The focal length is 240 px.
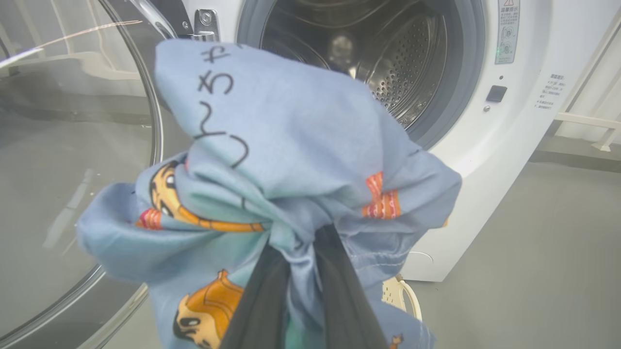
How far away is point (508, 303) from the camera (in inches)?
21.32

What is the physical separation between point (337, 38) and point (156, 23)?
48.8cm

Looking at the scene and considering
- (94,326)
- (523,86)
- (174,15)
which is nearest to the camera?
(94,326)

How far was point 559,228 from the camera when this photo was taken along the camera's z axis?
2.498 ft

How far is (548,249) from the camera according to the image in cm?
68.4

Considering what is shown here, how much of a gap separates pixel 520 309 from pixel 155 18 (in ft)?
2.812

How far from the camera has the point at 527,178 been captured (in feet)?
3.233

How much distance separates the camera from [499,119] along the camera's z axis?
1.126 feet

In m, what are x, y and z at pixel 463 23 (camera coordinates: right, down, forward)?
(0.189, -0.174, 0.282)

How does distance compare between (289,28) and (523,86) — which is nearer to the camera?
(523,86)

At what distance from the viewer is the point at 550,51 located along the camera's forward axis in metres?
0.276

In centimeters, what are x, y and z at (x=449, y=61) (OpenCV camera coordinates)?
(20.1, -15.0, 33.4)

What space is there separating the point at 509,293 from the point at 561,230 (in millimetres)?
414

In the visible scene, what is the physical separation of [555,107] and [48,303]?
0.603 m

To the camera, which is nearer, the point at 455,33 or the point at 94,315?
the point at 94,315

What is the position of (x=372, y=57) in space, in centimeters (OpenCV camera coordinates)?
(17.0, -28.8, 62.8)

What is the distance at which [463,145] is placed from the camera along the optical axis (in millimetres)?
373

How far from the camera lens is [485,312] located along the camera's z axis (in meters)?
0.522

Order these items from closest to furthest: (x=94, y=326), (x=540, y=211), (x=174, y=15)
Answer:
(x=94, y=326) < (x=174, y=15) < (x=540, y=211)

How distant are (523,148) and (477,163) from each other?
67mm

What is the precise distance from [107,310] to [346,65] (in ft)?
2.147

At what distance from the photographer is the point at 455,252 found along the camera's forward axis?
493 mm

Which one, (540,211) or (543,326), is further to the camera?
(540,211)
